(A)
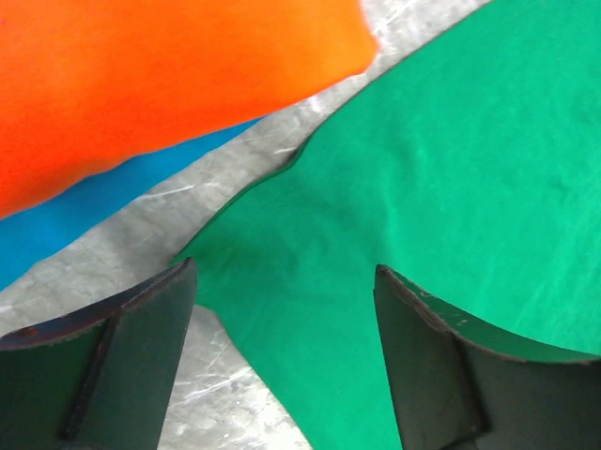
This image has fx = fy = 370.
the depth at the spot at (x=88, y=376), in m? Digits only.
0.075
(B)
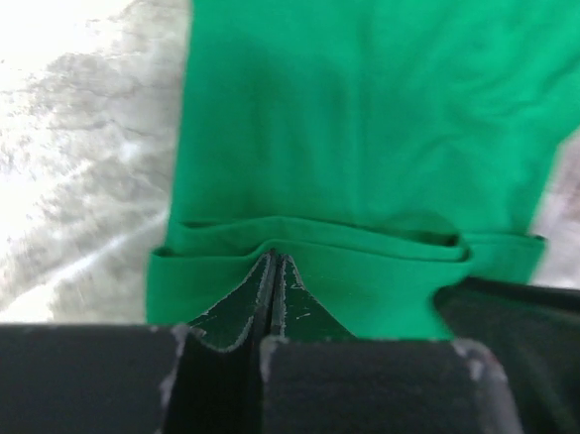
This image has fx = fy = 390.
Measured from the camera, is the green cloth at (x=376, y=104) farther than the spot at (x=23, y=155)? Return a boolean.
True
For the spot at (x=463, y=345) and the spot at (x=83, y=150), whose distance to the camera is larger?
spot at (x=83, y=150)
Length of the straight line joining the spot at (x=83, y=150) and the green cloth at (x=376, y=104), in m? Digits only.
0.115
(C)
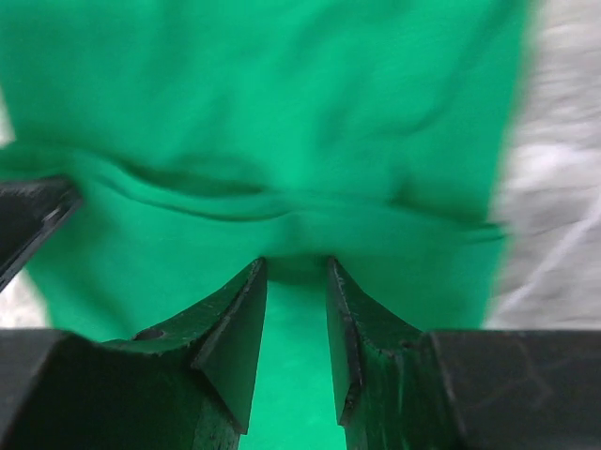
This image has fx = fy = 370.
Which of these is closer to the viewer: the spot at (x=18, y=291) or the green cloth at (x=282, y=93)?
green cloth at (x=282, y=93)
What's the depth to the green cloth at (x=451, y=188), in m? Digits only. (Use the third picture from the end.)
0.283
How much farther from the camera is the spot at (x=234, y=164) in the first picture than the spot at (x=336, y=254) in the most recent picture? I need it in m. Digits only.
0.047
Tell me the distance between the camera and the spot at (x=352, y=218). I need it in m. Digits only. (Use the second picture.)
0.177
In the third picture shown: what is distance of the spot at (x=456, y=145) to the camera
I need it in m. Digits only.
0.123
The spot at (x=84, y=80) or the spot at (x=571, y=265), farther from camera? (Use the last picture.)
spot at (x=84, y=80)
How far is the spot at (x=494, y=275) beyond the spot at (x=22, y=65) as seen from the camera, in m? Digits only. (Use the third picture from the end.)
0.251
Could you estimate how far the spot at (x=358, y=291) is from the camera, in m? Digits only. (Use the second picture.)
0.191
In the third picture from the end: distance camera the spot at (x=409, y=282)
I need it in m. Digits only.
0.120
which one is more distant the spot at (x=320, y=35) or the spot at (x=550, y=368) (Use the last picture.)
spot at (x=320, y=35)
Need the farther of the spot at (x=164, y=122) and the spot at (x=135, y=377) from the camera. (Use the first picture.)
spot at (x=164, y=122)
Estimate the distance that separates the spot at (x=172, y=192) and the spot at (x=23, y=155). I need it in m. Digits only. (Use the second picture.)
0.048
